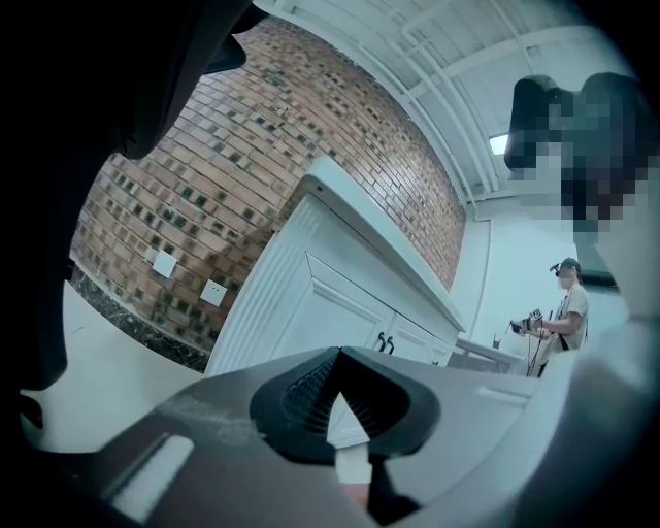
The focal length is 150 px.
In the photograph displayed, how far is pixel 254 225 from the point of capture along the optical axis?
0.614m

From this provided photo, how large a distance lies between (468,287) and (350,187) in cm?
199.1

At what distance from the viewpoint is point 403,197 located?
1.059m

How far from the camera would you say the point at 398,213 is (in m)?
1.035

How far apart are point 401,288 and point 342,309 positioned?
18.0cm

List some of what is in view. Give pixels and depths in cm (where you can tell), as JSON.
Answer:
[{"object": "person", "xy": [565, 308]}, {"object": "cabinet", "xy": [309, 300], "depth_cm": 26.8}]

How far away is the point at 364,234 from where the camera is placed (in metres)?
0.301

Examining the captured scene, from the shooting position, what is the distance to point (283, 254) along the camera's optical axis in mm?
238

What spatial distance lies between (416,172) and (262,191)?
4.079 feet

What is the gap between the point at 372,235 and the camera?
0.293m

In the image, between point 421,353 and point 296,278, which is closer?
point 296,278

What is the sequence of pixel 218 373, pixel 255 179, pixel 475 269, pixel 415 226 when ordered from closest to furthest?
pixel 218 373, pixel 255 179, pixel 415 226, pixel 475 269

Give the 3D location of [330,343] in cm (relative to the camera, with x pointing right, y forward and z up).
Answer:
(-0.7, 29.7, -15.9)

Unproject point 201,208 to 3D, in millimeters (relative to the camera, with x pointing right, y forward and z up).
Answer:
(-540, 503, 233)

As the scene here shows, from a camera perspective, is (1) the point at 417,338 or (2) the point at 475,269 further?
(2) the point at 475,269

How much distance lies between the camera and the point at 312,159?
0.713 meters

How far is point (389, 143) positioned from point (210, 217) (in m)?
1.257

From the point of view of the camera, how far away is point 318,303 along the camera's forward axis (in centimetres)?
27.7
